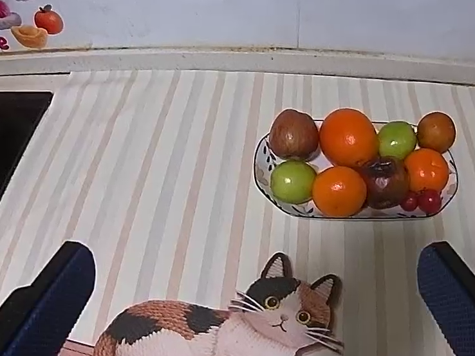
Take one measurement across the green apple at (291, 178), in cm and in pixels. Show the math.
Physical size ≈ 5.0 cm
Endpoints: (287, 202), (296, 160)
Size in the image = √((296 − 287)² + (202 − 160)²) = 43 px
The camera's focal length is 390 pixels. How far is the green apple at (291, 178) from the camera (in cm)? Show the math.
Distance = focal length × physical size / size in the image = 390 × 5.0 / 43 = 45.3 cm
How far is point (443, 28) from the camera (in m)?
0.570
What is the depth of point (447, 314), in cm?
8.7
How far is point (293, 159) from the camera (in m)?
0.501
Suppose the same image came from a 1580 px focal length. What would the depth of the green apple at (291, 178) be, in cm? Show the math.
Distance = focal length × physical size / size in the image = 1580 × 5.0 / 43 = 183.7 cm
